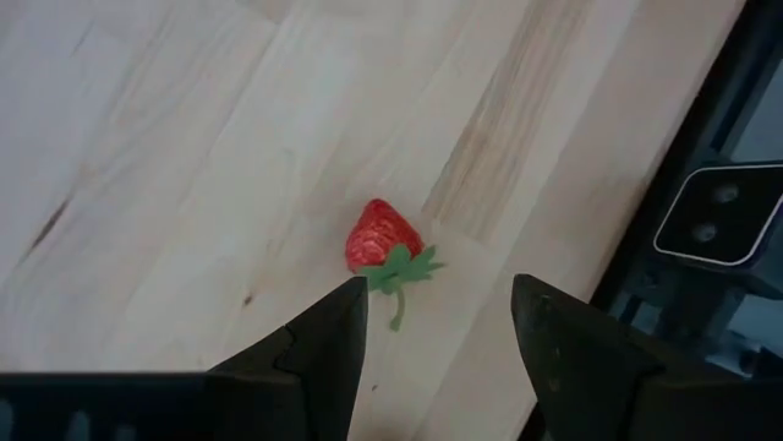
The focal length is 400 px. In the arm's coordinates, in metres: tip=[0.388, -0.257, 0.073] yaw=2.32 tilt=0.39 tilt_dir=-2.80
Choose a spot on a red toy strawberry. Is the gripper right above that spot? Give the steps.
Red toy strawberry: pixel (387, 256)
Spot straight below the gripper: (406, 277)
Gap right in the image ≈ -0.007 m
Gap up in the image ≈ 0.008 m
Image right, in the arm's axes = (cos(yaw), sin(yaw)) = (cos(2.32), sin(2.32)) = (-0.681, 0.732)
Image up, in the arm's axes = (-sin(yaw), cos(yaw)) = (-0.732, -0.681)
Move = gap right × image right + gap up × image up = -0.007 × (-0.681, 0.732) + 0.008 × (-0.732, -0.681) = (-0.001, -0.011) m
New position = tip + move = (0.388, -0.257) + (-0.001, -0.011) = (0.387, -0.268) m
Length of the move = √((-0.001)² + (-0.011)²) = 0.011 m
Lined up (within 0.02 m)? 0.011 < 0.02, so yes
